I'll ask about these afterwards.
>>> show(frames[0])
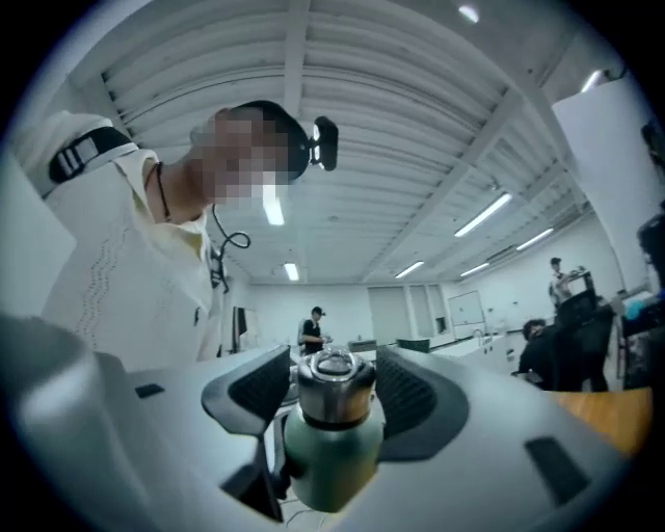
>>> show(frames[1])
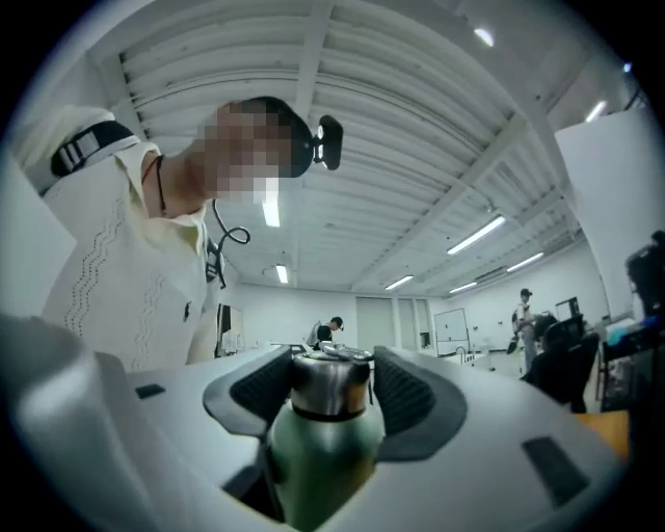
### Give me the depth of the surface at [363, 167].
Looks like 1.57 meters.

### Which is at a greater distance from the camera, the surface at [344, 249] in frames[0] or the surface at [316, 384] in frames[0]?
The surface at [344, 249] in frames[0] is further away.

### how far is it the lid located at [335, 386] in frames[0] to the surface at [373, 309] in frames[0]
I'd say 4.85 meters.

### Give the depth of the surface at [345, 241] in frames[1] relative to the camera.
That's 2.95 meters.

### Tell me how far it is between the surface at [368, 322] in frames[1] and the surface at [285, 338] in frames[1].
About 2.39 meters apart.

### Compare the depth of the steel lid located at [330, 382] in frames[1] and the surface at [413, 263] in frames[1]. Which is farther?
the surface at [413, 263] in frames[1]

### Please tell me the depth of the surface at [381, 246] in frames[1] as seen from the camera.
The depth is 3.08 meters.

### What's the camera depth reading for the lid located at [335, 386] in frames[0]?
Maybe 0.07 meters.

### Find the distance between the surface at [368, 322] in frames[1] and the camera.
I'd say 4.40 meters.

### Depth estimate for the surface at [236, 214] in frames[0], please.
Estimated at 2.21 meters.

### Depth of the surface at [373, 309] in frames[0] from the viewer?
Looks like 4.60 meters.

